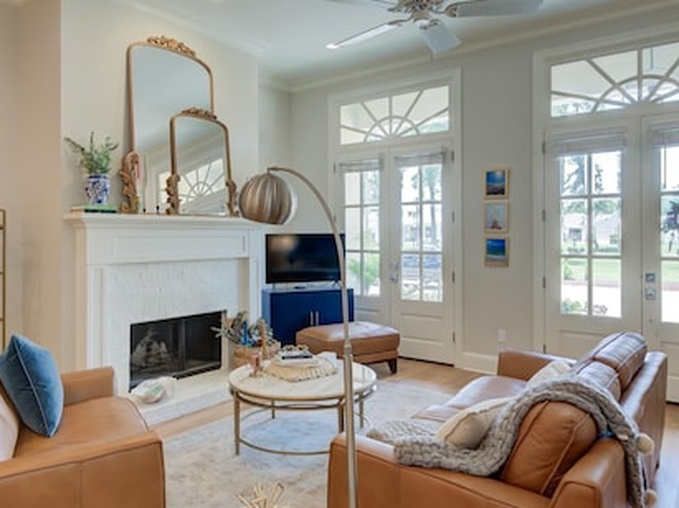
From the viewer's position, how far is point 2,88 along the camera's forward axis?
3.75 m

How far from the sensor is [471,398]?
10.1 ft

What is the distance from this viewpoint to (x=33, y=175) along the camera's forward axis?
12.3ft

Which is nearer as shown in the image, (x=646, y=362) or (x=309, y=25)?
(x=646, y=362)

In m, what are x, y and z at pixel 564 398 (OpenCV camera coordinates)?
(0.71, 0.46, 1.77)

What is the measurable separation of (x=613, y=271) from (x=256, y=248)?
10.2 feet

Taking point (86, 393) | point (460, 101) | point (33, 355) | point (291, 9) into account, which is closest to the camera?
point (33, 355)

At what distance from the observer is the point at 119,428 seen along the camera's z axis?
2.40 metres

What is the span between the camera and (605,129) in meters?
4.59

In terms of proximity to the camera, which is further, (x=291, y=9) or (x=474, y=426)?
(x=291, y=9)

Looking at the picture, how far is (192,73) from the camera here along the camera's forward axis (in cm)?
438

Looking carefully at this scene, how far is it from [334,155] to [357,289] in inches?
62.8

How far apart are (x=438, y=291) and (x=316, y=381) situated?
8.75 ft

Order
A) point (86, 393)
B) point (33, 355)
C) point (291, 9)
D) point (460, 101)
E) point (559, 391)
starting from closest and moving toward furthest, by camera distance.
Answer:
point (559, 391)
point (33, 355)
point (86, 393)
point (291, 9)
point (460, 101)

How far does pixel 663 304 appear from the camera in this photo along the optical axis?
4.45 m

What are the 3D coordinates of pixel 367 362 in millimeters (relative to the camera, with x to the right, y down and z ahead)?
(247, 1004, 5021)

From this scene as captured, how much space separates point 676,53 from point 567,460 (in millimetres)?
3948

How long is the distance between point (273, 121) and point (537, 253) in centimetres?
334

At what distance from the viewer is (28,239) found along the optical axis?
3.80m

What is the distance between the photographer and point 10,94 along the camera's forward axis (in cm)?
380

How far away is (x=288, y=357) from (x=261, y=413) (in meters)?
0.72

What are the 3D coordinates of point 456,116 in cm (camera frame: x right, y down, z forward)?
(116, -139, 536)

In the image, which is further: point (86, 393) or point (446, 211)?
point (446, 211)
